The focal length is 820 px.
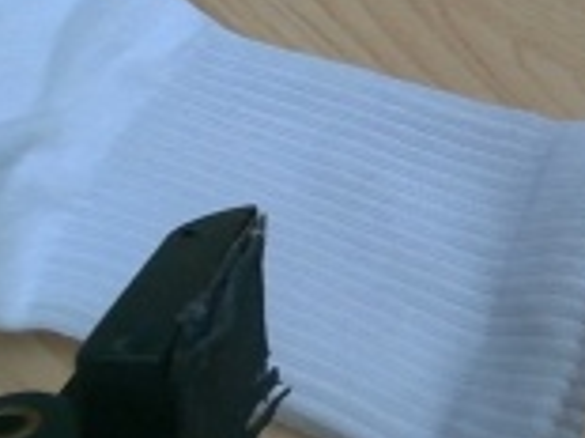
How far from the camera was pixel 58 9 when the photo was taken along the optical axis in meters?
0.20

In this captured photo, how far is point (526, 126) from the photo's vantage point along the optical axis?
0.502 feet

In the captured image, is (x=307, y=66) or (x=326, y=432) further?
(x=307, y=66)

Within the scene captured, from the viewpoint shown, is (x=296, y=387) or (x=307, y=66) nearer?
(x=296, y=387)

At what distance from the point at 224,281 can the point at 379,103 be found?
0.09 meters

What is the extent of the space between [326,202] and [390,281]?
0.069 feet

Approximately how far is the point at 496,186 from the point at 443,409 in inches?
1.67

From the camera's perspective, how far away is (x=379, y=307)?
0.15 metres

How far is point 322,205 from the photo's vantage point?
16.0cm

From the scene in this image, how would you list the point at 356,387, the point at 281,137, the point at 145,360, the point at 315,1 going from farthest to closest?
the point at 315,1 → the point at 281,137 → the point at 356,387 → the point at 145,360

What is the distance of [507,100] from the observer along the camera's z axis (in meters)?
0.17

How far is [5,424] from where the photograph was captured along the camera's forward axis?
0.07m

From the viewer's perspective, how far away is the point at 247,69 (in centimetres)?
17.7

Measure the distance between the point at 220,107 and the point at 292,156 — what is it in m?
0.02

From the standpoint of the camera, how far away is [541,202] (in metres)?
0.14

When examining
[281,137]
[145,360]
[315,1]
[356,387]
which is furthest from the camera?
[315,1]

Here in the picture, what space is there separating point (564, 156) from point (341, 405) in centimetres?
6.0

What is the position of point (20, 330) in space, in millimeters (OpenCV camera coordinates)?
(-50, 21, 163)

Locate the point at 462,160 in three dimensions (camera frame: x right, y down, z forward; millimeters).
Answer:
(33, -11, 155)

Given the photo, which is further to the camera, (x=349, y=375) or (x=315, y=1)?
(x=315, y=1)

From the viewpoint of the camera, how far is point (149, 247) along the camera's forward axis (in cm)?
16.1

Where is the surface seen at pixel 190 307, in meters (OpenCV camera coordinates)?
(-0.009, 0.008, 0.077)

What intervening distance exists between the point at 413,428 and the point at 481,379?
0.046 feet
